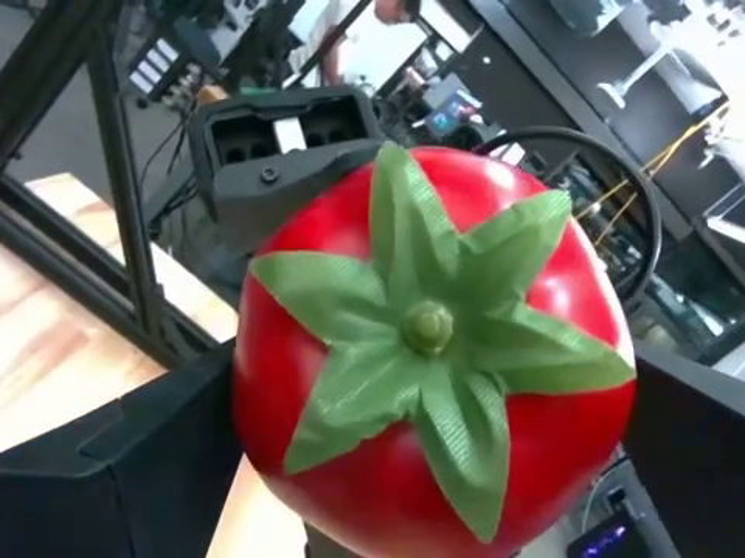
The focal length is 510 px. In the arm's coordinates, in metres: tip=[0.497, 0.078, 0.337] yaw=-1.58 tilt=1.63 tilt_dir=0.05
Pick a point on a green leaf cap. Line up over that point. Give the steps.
Green leaf cap: at (429, 335)
Where the gripper would land: below the image
Gap right in the image ≈ -0.019 m
Gap up in the image ≈ -0.033 m, ignoring height (the point only appears above the landing spot because of the viewpoint)
Image right, in the arm's axes = (cos(yaw), sin(yaw)) = (cos(-1.58), sin(-1.58)) = (-0.009, -1.000)
Image up, in the arm's axes = (-sin(yaw), cos(yaw)) = (1.000, -0.009)
Move = gap right · image right + gap up · image up = -0.019 · (-0.009, -1.000) + (-0.033) · (1.000, -0.009) = (-0.033, 0.019) m
Goal = tip + move = (0.497, 0.078) + (-0.033, 0.019) = (0.464, 0.097) m
Distance to move = √((-0.033)² + 0.019²) = 0.038 m
Already lined up (within 0.02 m)? 0.038 ≥ 0.02, so no
